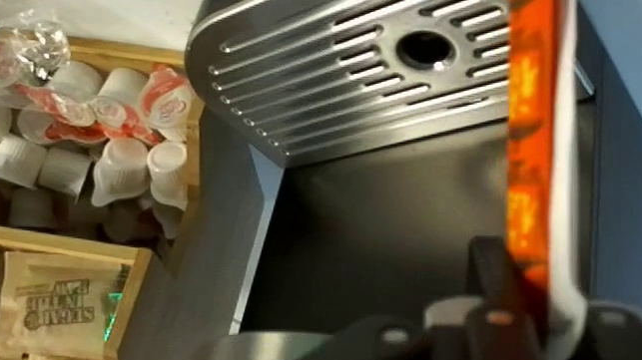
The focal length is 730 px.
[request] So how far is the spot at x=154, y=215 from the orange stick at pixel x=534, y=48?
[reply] 0.396 metres.
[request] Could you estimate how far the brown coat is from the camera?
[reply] Can't see any brown coat.
